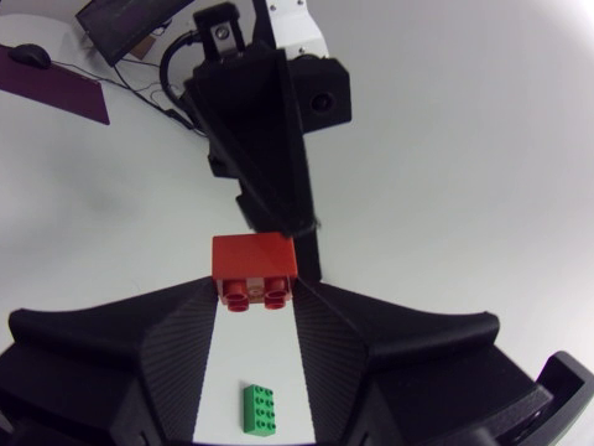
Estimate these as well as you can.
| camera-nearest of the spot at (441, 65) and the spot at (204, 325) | spot at (204, 325) |
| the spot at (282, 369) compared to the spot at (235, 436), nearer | spot at (235, 436) |
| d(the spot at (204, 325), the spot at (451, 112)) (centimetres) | 79.7 |
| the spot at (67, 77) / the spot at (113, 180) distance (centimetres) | 38.4 |
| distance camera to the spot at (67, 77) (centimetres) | 44.2 |
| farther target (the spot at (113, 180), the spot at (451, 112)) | spot at (451, 112) |
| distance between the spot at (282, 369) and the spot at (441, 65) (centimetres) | 85.8 |
